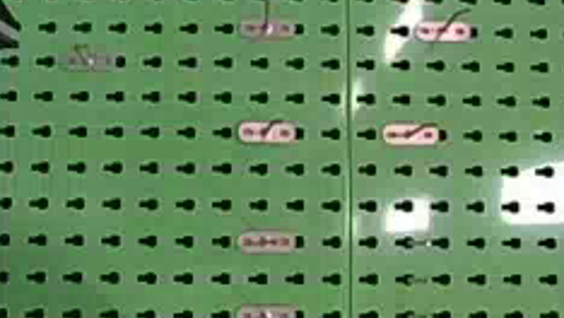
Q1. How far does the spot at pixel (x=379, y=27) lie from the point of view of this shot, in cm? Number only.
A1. 76.4

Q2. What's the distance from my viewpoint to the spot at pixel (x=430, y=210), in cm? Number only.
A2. 72.8

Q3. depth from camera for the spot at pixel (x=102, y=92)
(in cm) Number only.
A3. 72.1

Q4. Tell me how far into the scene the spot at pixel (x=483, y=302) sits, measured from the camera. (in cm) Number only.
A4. 71.4

